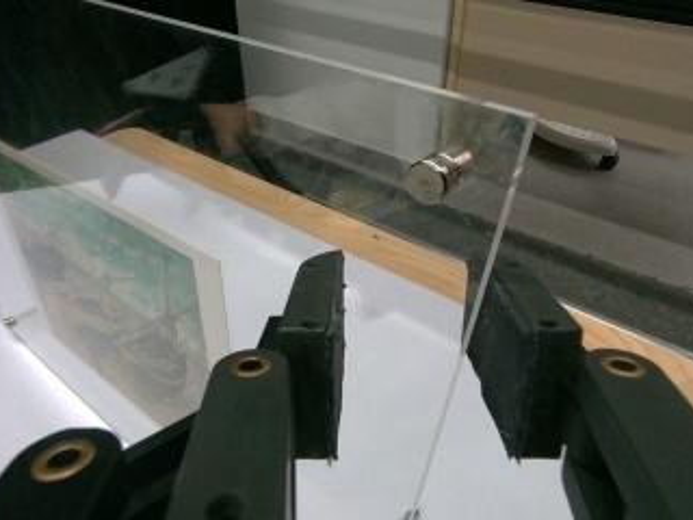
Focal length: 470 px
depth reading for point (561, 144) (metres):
1.61
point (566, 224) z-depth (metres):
1.38
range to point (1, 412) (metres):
0.31
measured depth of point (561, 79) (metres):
1.15
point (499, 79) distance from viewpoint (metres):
1.25
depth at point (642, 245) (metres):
1.30
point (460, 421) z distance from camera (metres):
0.29
